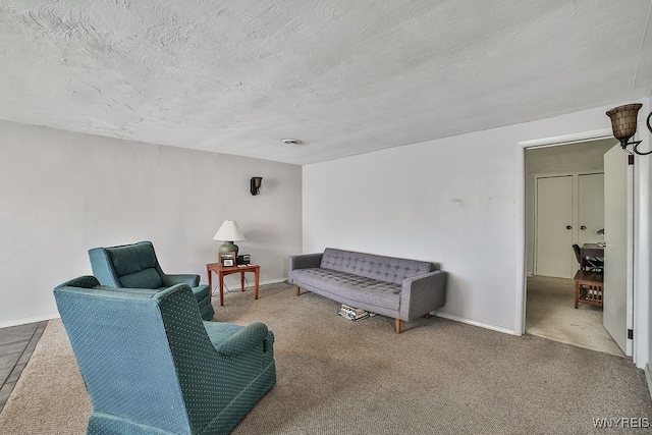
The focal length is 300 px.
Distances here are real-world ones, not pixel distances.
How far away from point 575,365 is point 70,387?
385 centimetres

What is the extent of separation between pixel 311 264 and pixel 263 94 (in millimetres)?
3006

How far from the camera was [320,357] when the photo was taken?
8.40 ft

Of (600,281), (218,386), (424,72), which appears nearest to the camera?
(218,386)

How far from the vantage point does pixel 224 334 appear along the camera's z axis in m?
2.03

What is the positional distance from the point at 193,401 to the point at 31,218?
333 centimetres

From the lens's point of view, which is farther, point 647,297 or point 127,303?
point 647,297

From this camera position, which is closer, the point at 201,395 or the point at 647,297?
the point at 201,395

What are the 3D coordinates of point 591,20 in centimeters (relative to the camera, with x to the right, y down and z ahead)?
(129, -95, 143)

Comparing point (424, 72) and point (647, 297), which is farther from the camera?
point (647, 297)

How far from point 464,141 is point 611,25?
194 centimetres

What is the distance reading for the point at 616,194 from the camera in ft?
9.16

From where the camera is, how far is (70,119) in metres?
2.98

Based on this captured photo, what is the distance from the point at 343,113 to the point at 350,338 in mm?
2194

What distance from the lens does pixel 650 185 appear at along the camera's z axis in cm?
227

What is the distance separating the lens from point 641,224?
2.37 metres

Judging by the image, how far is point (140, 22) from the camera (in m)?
1.45

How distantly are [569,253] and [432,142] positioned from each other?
404 cm

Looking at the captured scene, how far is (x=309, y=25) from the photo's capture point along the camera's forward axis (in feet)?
4.85

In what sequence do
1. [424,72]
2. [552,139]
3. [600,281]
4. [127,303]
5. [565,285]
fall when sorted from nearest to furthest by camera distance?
1. [127,303]
2. [424,72]
3. [552,139]
4. [600,281]
5. [565,285]

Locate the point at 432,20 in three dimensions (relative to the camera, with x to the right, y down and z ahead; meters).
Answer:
(0.52, -0.96, 1.44)

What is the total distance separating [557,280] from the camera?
17.7 feet

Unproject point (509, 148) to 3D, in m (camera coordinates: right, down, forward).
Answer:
(1.91, -0.72, 3.07)
